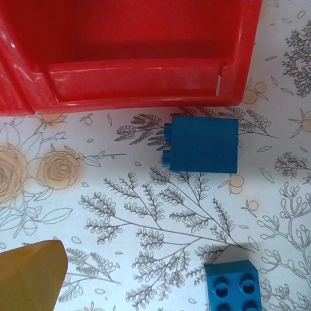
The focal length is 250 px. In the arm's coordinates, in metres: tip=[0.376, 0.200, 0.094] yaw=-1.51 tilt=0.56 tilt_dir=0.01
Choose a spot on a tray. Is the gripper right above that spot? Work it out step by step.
Tray: at (129, 65)
Spot straight below the gripper: (187, 221)
Offset right in the image ≈ -0.030 m
Offset up in the image ≈ 0.086 m
Image right, in the arm's axes = (cos(yaw), sin(yaw)) = (cos(-1.51), sin(-1.51)) = (0.061, -0.998)
Image up, in the arm's axes = (-sin(yaw), cos(yaw)) = (0.998, 0.061)
Move = offset right × image right + offset up × image up = -0.030 × (0.061, -0.998) + 0.086 × (0.998, 0.061) = (0.084, 0.035) m
Goal = tip + move = (0.376, 0.200) + (0.084, 0.035) = (0.460, 0.235) m
Length of the move = √(0.084² + 0.035²) = 0.091 m
Lined up (within 0.02 m)? 0.091 ≥ 0.02, so no
